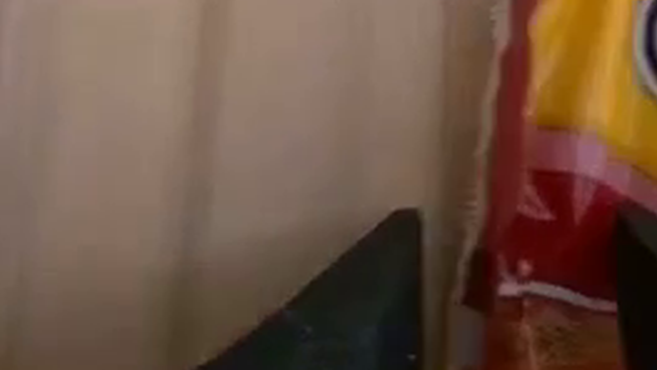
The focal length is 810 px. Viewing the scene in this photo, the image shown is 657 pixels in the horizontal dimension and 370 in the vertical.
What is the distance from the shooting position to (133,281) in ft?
0.324

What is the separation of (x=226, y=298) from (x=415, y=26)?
0.048 meters

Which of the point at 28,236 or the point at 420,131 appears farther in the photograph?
the point at 420,131

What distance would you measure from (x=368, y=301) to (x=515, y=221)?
0.023m

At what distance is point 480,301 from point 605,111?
2.7cm

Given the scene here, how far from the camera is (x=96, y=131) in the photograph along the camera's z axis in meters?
0.097

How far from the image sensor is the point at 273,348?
70 millimetres

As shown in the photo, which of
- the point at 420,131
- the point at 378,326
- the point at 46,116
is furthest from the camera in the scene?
the point at 420,131

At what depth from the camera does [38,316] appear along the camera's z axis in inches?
3.69

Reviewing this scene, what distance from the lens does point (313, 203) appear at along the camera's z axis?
11.0 centimetres

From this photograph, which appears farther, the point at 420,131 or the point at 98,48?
the point at 420,131

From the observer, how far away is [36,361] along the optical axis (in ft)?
0.307

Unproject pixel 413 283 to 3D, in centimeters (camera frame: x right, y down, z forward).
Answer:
(1.0, 1.1, 8.9)

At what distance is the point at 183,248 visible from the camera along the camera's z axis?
102 millimetres

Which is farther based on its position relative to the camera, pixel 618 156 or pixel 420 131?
pixel 420 131

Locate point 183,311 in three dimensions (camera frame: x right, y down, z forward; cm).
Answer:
(-1.6, 1.5, 10.1)

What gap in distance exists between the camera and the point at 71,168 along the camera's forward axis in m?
0.095

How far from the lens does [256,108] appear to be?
0.107 metres

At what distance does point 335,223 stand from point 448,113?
0.083 feet

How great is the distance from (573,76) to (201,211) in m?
0.048

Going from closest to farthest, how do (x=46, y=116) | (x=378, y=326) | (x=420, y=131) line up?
(x=378, y=326)
(x=46, y=116)
(x=420, y=131)

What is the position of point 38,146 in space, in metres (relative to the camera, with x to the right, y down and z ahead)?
(-0.031, -0.005, 0.094)

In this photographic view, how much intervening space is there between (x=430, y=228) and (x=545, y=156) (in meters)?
0.031
